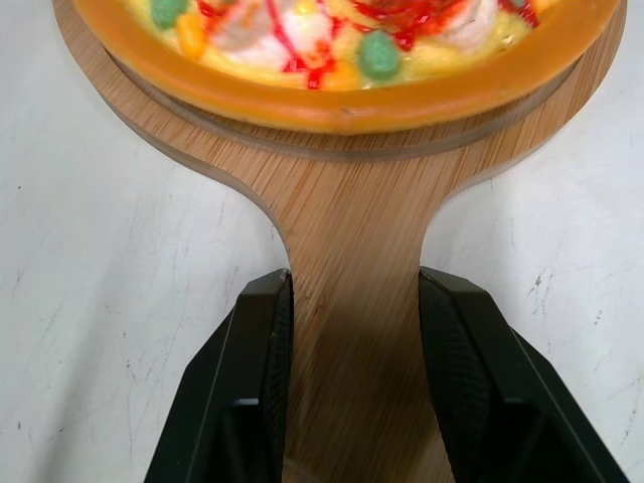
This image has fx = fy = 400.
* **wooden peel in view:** true
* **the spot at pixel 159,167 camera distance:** 11.9 cm
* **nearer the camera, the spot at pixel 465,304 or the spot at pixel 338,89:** the spot at pixel 465,304
